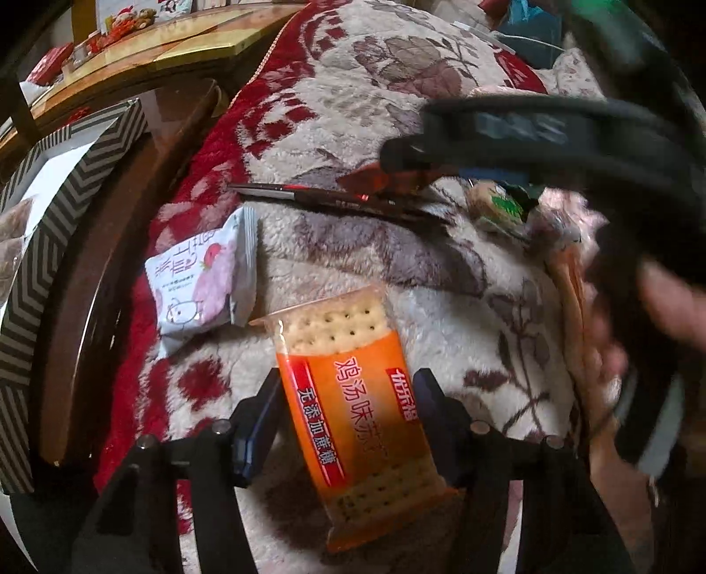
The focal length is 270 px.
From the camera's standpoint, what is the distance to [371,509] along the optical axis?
0.088 meters

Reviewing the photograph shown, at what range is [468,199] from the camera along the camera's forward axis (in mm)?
198

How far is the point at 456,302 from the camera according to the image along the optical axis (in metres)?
0.161

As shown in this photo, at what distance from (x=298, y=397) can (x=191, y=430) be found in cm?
6.5

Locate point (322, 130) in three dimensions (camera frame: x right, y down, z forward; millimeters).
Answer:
(-23, -150, 198)

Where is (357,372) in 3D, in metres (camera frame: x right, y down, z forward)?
(0.003, 0.028, 0.110)

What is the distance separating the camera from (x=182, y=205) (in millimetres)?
155

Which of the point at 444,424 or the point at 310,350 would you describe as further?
the point at 310,350

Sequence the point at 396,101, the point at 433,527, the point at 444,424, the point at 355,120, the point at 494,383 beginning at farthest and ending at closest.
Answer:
the point at 396,101, the point at 355,120, the point at 494,383, the point at 433,527, the point at 444,424

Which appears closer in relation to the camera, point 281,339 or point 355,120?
point 281,339

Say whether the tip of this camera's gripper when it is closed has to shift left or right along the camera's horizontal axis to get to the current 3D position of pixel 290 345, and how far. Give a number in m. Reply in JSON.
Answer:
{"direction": "left", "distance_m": 0.024}

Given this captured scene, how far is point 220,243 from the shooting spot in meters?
0.119

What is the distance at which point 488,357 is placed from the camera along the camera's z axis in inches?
6.03

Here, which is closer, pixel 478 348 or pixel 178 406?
pixel 178 406

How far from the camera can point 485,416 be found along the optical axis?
0.139 metres

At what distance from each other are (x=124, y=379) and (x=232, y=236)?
11.0 centimetres

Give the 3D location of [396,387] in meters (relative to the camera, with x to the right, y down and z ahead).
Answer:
(0.020, 0.035, 0.109)

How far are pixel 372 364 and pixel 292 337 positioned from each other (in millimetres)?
36

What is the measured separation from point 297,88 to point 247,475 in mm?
339

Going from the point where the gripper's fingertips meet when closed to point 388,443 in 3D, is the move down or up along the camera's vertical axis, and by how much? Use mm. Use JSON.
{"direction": "down", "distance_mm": 21}

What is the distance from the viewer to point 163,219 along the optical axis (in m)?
0.146

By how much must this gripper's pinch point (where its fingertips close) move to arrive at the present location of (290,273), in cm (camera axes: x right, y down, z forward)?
(-3.2, -5.1, 1.3)

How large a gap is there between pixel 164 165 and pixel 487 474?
0.839ft

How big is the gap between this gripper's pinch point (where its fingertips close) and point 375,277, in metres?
0.056

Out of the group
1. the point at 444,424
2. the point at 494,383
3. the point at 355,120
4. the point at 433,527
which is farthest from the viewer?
the point at 355,120

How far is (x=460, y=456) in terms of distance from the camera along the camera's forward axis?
6.6cm

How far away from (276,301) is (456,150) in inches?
4.34
